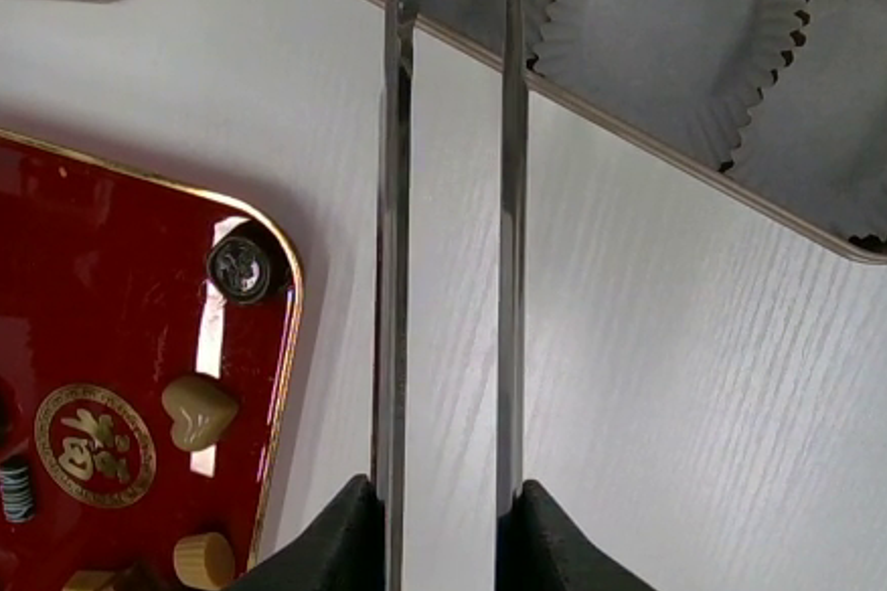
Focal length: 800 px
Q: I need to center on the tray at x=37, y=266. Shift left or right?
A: left
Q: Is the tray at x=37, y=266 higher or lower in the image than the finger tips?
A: higher
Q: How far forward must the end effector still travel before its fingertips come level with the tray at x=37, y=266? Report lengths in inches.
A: 5.8
